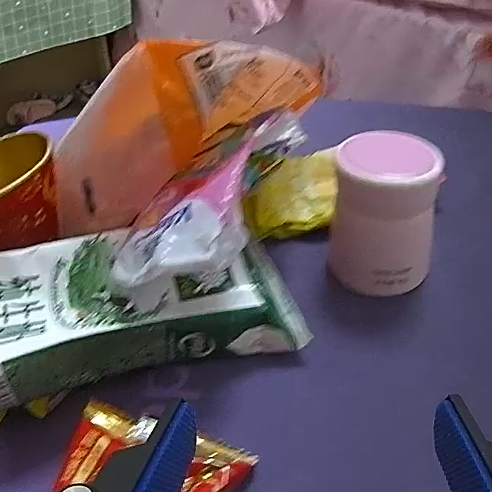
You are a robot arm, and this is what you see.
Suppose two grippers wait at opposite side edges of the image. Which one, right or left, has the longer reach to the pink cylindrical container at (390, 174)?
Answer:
Left
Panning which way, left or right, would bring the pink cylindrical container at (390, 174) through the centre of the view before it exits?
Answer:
Right
